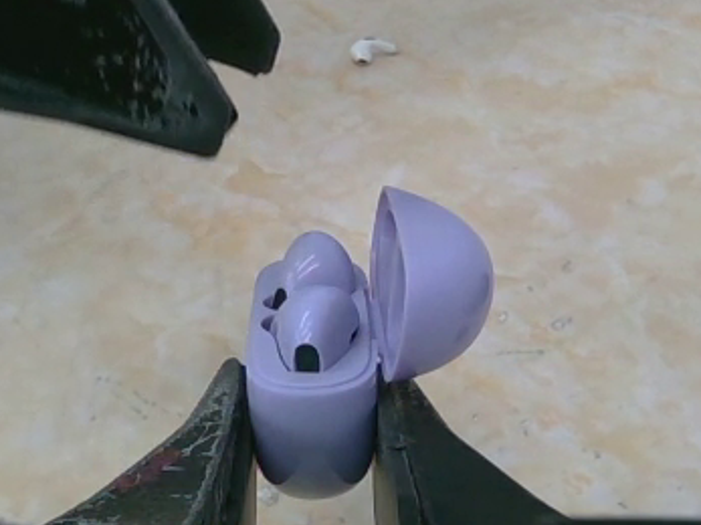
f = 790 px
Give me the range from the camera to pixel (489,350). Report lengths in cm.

Roughly 33.3 centimeters from the viewpoint.

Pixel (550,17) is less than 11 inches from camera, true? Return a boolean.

false

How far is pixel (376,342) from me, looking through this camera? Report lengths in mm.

122 millimeters or so.

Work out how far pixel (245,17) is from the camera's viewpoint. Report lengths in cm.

It's roughly 21.1 centimeters from the lens.

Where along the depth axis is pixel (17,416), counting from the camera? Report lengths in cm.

Maybe 32.3 centimeters.

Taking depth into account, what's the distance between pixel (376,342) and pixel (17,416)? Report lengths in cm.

Somewhere around 25.1 centimeters.

